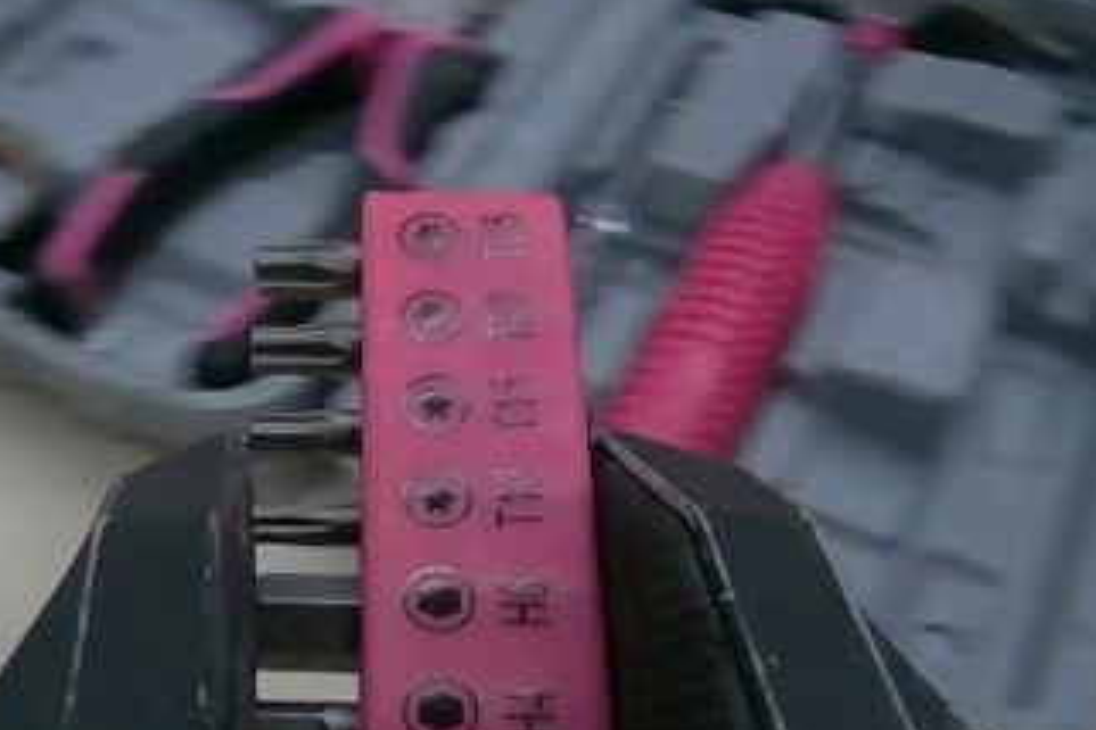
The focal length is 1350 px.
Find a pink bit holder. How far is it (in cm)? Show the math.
Position in the image: (479, 509)
Edges: (363, 504), (592, 504)
Span in pixels = 592 − 363 = 229 px
Physical span ≈ 1.6 cm
Depth = focal length × physical span ÷ span in pixels = 1350 × 1.6 ÷ 229 = 9.4 cm
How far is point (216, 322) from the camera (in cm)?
24.4
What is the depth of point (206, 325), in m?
0.246
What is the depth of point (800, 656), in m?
0.066
